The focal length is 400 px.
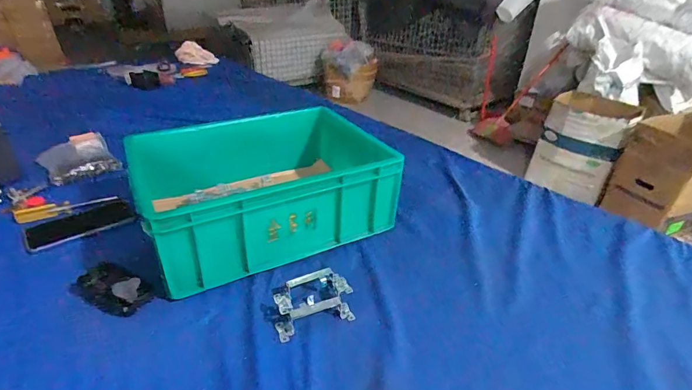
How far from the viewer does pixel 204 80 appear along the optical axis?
170.2cm

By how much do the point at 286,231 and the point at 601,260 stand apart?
1.744ft

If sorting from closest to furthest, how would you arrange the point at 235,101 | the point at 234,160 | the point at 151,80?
the point at 234,160 → the point at 151,80 → the point at 235,101

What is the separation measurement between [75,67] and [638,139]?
264.1cm

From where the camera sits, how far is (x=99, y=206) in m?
0.763

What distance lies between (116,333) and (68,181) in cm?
46.8

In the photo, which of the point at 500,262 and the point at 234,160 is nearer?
the point at 500,262

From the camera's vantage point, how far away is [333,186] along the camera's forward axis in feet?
2.042

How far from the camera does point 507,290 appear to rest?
24.57 inches

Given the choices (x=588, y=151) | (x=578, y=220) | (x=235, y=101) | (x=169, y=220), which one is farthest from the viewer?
(x=588, y=151)

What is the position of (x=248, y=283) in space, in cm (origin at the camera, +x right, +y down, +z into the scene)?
(-15.0, 13.6, 60.8)

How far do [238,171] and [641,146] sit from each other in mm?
2124

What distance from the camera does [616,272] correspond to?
2.159 ft

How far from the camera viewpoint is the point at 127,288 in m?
0.559

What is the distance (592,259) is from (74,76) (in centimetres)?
180.5

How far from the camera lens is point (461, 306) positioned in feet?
1.939

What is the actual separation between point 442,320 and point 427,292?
5.1cm

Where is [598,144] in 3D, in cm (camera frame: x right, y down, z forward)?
(138.6, -27.5, 223.5)

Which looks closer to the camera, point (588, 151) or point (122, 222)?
point (122, 222)

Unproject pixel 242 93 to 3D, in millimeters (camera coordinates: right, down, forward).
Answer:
(-458, -445, 1756)

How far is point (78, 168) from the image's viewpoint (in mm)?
834

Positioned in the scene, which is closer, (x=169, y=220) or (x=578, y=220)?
(x=169, y=220)

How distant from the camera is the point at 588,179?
2287 mm
